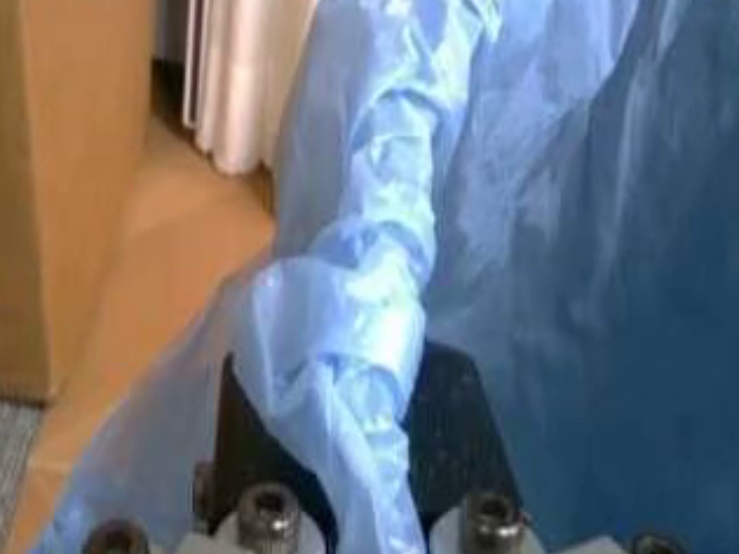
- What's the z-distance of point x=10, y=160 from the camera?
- 18 in.
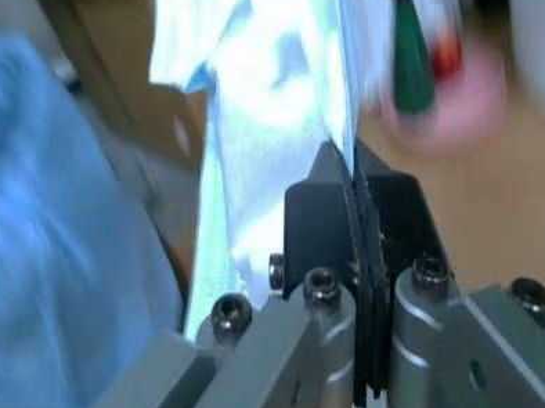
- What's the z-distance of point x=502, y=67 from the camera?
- 32 in.
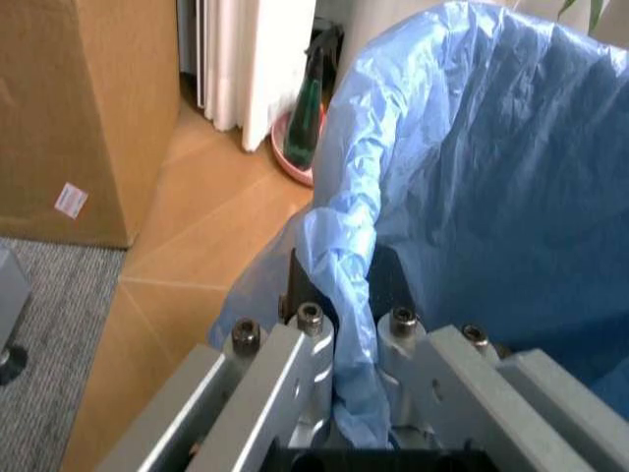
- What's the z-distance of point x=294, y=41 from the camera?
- 25 in.
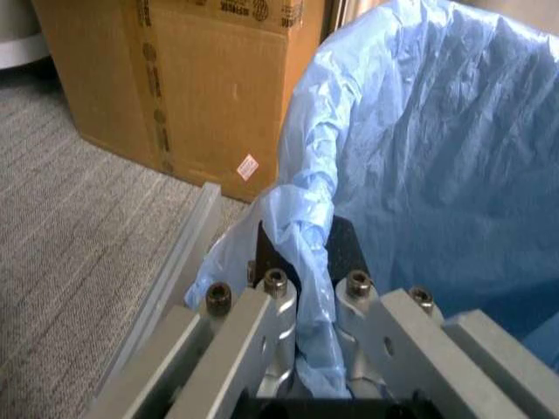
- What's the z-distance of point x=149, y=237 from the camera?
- 22 in.
